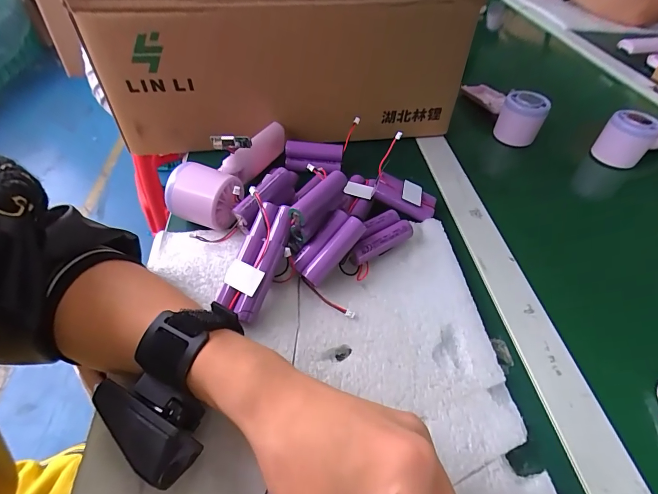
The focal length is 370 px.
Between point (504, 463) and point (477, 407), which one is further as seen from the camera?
point (477, 407)

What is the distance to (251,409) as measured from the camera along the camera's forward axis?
179 mm

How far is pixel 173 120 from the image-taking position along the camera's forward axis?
1.392 ft

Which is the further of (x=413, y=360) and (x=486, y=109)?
(x=486, y=109)

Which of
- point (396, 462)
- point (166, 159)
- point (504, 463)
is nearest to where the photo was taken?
point (396, 462)

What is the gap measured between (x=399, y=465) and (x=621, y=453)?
19.2 centimetres

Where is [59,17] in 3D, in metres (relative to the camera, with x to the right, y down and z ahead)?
(-0.775, -0.661, 1.058)

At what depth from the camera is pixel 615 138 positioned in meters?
0.471

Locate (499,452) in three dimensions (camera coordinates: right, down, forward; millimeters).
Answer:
(108, 130, 232)

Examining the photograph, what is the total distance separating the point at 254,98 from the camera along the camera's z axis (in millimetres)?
460

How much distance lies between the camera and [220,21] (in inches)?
13.96

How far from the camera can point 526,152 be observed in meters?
0.513

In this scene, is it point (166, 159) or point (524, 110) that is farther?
point (166, 159)

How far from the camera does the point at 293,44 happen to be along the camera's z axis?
0.357 metres

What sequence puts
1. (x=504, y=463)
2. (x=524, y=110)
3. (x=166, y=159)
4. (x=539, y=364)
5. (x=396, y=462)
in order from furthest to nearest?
(x=166, y=159), (x=524, y=110), (x=539, y=364), (x=504, y=463), (x=396, y=462)

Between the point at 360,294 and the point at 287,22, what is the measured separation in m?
0.251

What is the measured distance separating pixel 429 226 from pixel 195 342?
25.1 cm

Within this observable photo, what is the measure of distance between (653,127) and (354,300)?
0.442 m

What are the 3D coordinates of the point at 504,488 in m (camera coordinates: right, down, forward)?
(0.105, 0.144, 0.219)

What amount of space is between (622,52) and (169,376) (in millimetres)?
976

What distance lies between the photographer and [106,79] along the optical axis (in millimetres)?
385

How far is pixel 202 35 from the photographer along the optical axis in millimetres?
372

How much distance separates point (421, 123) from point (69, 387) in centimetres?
105.5
